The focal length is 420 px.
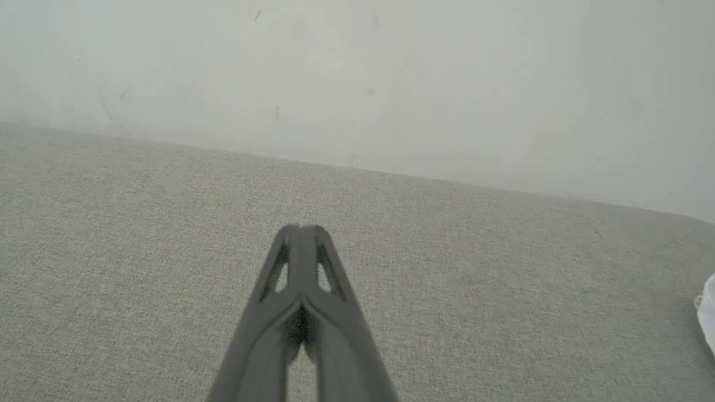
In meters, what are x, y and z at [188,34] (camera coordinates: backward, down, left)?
(-0.571, -0.232, 0.235)

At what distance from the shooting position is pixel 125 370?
0.221 m

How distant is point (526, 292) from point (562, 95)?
35.9 centimetres

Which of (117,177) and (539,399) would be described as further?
(117,177)

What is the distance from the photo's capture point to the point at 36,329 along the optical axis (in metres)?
0.234

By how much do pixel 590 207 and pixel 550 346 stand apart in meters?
0.258

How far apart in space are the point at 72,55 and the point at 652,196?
0.882 meters

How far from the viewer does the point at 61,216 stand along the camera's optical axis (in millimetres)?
343

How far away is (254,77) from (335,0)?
15.0 cm

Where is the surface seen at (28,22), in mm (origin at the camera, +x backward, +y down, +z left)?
(-570, -265, 483)

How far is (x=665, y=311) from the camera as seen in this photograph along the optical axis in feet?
1.121

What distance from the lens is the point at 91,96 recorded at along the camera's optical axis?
620 millimetres

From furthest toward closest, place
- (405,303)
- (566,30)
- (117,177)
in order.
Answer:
(566,30)
(117,177)
(405,303)

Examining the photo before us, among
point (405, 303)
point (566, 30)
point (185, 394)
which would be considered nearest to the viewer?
point (185, 394)

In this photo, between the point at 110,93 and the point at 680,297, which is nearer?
the point at 680,297

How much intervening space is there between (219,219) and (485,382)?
0.808 ft

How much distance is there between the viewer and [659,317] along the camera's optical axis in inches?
13.18

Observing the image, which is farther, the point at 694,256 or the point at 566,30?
the point at 566,30

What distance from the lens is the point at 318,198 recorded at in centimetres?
42.7

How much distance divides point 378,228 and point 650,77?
1.441 feet

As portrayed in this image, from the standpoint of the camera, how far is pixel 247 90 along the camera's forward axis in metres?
0.605

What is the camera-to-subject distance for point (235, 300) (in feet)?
0.912

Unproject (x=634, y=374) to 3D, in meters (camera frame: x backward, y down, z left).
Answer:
(-0.282, 0.111, -0.177)
